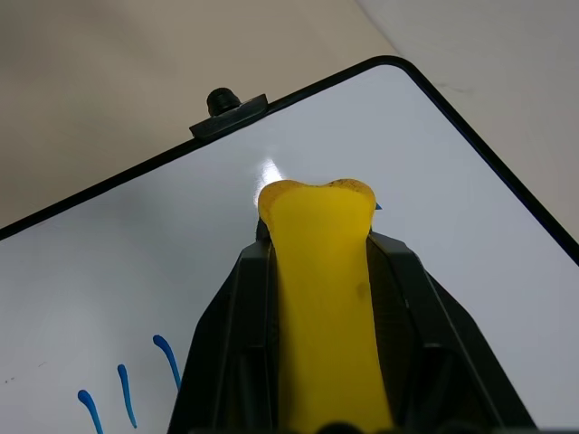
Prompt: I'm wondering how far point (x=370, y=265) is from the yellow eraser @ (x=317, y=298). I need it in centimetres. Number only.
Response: 1.7

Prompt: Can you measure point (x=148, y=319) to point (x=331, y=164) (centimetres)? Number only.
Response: 8.1

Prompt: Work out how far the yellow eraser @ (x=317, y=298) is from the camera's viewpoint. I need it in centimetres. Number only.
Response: 8.8

